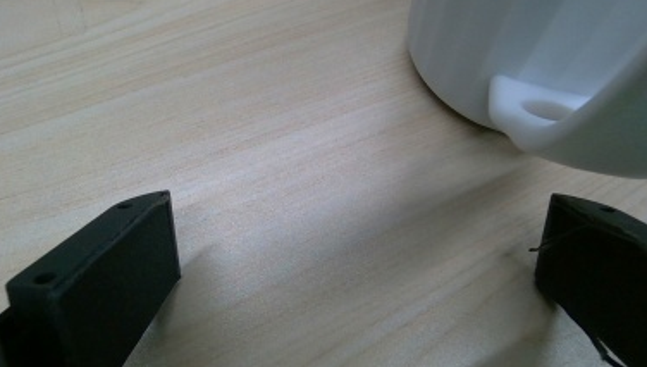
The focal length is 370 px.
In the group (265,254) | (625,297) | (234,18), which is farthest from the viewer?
(234,18)

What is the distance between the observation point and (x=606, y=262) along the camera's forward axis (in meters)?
0.069

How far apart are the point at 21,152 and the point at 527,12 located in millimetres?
146

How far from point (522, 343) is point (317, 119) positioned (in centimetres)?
8.5

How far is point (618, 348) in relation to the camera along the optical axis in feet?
0.222

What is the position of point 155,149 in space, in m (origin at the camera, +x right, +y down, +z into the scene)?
(-0.052, -0.011, 0.116)

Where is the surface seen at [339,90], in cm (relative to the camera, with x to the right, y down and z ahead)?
(0.6, -3.2, 12.9)

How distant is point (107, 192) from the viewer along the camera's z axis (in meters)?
0.109

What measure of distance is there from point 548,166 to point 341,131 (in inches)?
2.54

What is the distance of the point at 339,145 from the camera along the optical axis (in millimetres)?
117

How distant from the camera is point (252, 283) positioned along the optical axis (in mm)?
96

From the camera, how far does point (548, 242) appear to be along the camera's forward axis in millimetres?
82

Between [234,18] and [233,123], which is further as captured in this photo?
[234,18]

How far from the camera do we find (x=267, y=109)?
0.124m

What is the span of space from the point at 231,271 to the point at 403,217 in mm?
49

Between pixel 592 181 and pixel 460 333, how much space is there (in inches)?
2.51

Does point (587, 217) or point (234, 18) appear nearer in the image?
point (587, 217)

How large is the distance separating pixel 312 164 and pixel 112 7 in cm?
11.0

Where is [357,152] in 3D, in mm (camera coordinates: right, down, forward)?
(10, -10, 116)

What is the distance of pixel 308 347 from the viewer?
89 mm

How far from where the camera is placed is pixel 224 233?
0.337 ft

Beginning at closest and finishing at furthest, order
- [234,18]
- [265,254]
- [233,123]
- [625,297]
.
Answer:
[625,297]
[265,254]
[233,123]
[234,18]
